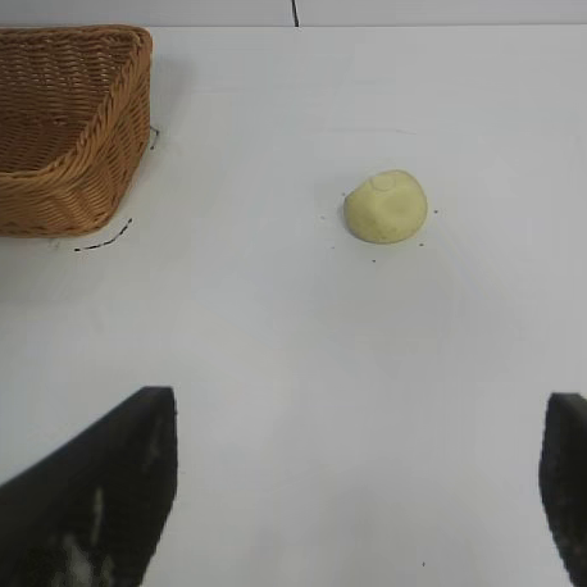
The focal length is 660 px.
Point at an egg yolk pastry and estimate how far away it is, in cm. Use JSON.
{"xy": [387, 209], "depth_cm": 47.8}
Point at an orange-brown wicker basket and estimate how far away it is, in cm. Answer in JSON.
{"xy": [49, 176], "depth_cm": 43.6}
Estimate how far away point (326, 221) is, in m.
0.515
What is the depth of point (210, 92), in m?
0.639
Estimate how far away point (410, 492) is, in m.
0.367
